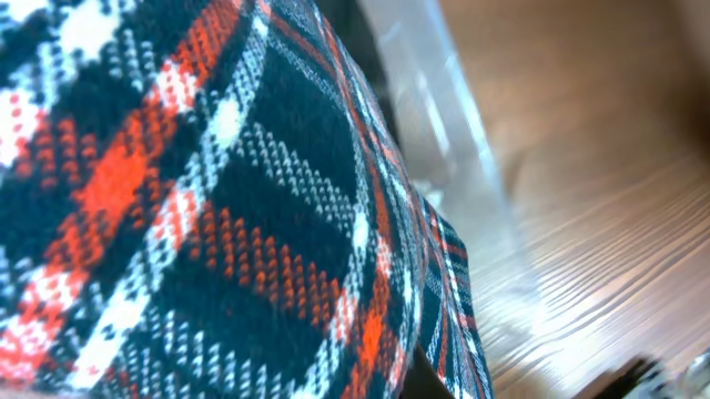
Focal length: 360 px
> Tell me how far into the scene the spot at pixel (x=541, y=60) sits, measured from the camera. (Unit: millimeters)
501
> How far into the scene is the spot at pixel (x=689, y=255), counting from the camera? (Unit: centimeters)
56.0
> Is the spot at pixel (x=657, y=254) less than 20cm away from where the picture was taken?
no
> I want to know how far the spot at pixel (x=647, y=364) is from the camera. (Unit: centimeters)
50.6
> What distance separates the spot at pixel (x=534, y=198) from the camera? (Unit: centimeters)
46.9
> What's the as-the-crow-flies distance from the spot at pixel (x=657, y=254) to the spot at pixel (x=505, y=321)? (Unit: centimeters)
29.8
